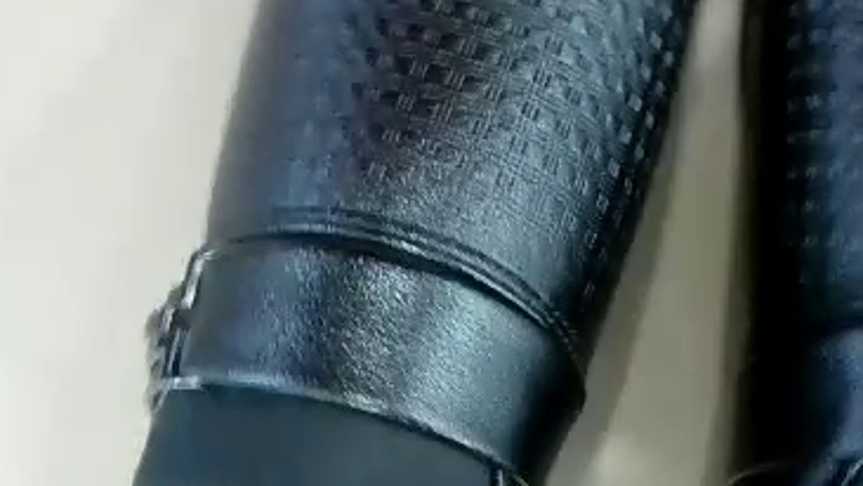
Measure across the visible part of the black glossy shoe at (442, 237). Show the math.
Physical size ≈ 6.6 cm
Edge pixels: (217, 168), (609, 289)
Size in pixels = √((609 - 217)² + (289 - 168)²) = 410 px
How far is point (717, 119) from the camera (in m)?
0.18
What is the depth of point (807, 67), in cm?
13.8
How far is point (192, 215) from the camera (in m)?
0.20
